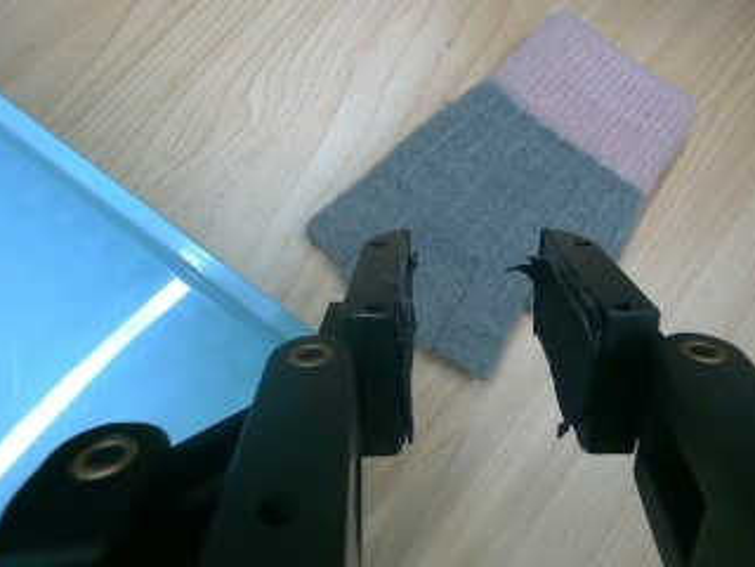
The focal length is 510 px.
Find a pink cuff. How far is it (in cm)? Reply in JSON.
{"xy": [612, 109], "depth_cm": 22.0}
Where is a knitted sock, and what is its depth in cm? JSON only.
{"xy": [543, 154], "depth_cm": 21.5}
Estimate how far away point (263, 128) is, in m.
0.21
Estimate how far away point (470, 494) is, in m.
0.19
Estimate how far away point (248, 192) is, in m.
0.21
